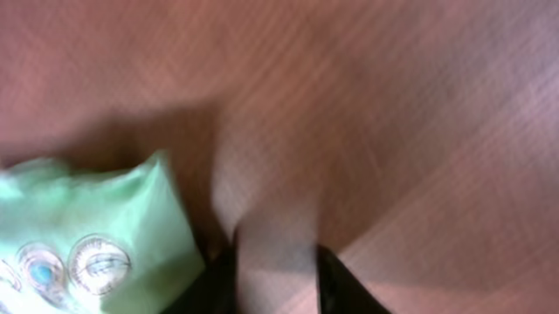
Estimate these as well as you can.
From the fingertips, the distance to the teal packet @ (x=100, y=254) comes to 57 mm.
